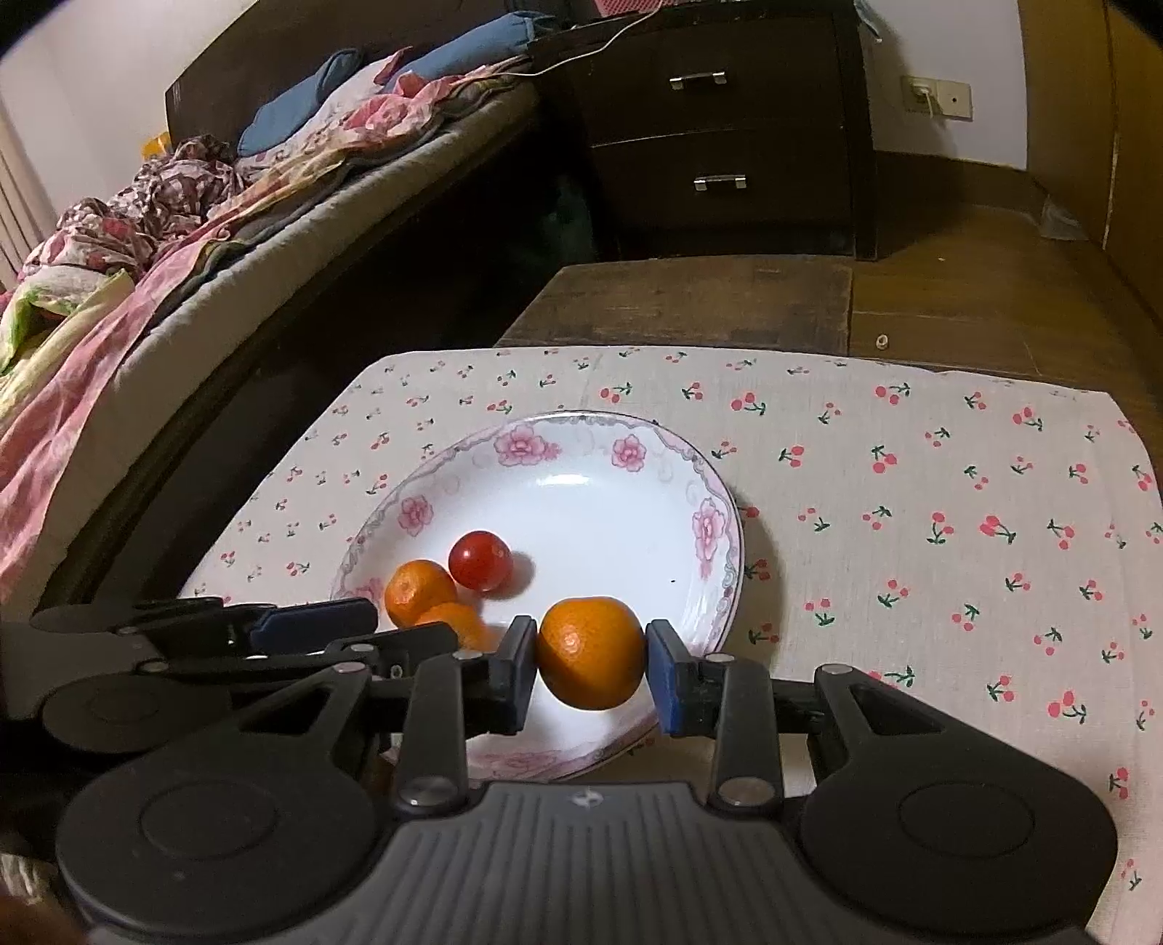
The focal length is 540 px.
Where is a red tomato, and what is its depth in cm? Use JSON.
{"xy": [480, 558], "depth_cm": 23.6}
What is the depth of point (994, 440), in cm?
21.8
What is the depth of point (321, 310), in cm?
47.1
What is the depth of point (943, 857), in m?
0.04
